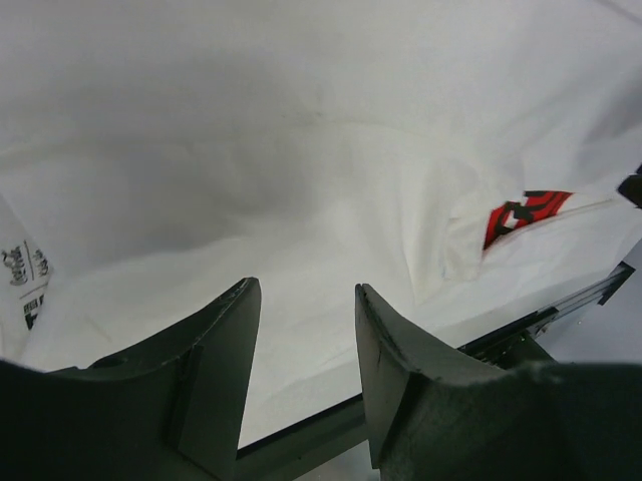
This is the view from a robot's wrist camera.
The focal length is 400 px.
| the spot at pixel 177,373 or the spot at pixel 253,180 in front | the spot at pixel 177,373 |
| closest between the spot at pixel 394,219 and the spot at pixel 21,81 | the spot at pixel 21,81 |
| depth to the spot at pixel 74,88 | 4.2 inches |
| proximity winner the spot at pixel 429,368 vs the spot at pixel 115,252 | the spot at pixel 429,368 |
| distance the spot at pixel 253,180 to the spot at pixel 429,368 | 4.3 inches |
